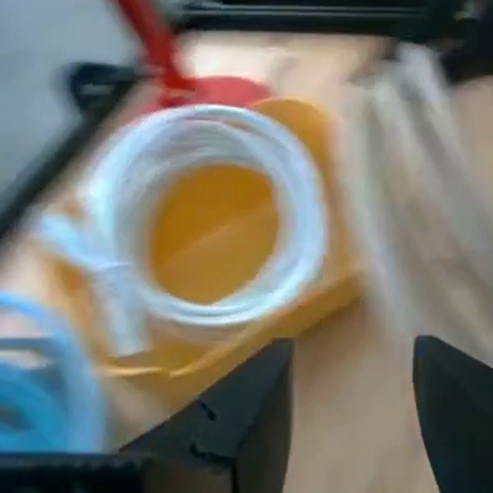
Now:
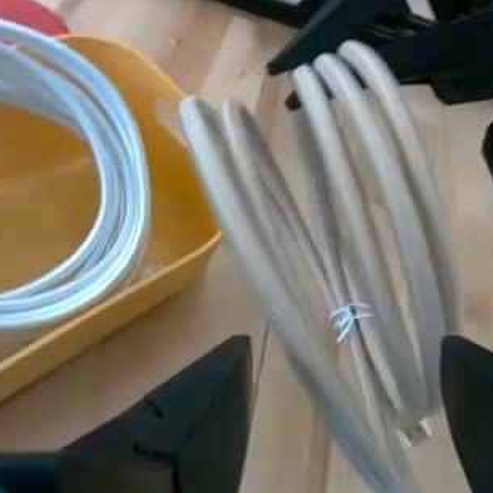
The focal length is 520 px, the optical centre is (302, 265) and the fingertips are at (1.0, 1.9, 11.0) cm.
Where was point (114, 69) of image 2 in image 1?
[297, 122]
